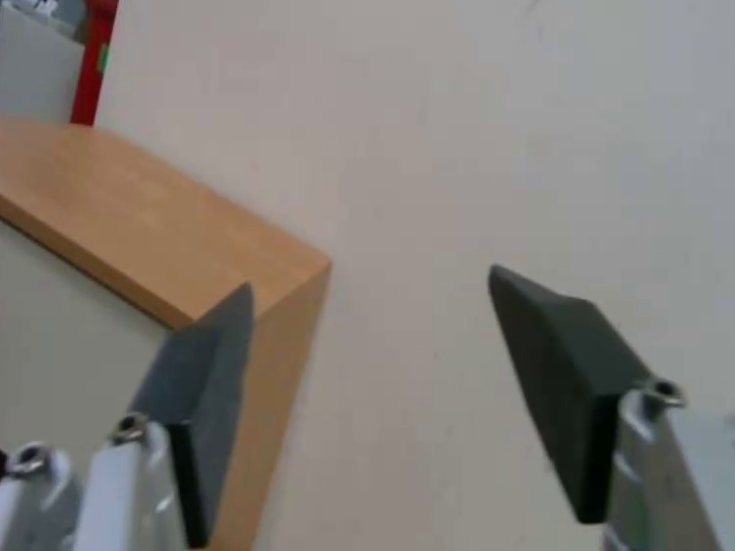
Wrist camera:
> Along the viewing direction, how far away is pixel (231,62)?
672 mm
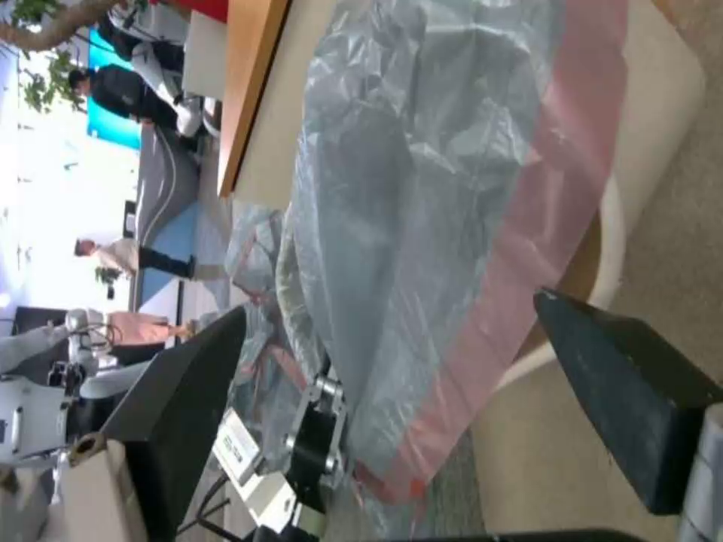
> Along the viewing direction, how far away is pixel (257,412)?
958 mm
